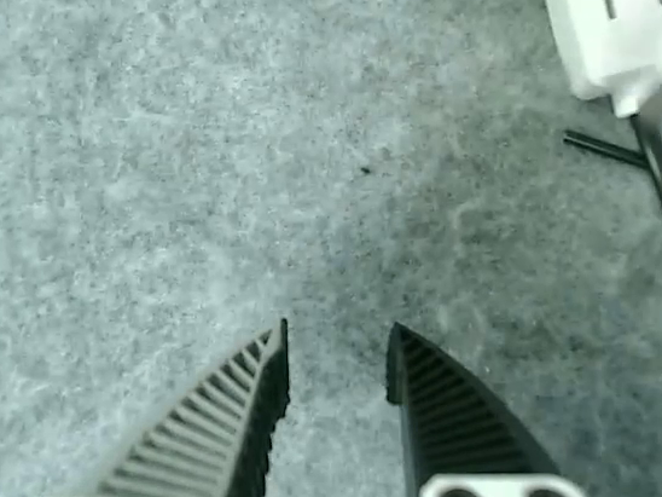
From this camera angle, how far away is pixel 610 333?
143 mm

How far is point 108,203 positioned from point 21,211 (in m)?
0.027

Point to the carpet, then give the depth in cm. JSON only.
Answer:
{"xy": [146, 142], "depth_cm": 16.4}

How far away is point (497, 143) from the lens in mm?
151

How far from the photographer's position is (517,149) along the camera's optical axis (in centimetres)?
15.0

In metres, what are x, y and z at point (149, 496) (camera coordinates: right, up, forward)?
(-0.025, -0.035, 0.078)

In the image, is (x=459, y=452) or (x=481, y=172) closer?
(x=459, y=452)

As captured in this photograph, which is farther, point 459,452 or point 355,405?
point 355,405

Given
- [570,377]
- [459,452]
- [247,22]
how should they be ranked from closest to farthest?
[459,452] < [570,377] < [247,22]

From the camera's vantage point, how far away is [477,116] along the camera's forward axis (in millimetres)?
152

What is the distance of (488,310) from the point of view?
5.79 inches

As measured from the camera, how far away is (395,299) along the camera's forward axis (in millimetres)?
150

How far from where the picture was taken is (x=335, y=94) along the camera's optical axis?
0.518 feet

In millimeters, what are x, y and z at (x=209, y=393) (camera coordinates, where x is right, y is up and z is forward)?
(-22, -26, 100)

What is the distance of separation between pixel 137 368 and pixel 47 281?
0.124 feet

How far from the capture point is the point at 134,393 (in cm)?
15.8

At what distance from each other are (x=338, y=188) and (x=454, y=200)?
33 millimetres

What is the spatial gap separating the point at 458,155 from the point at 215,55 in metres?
0.077
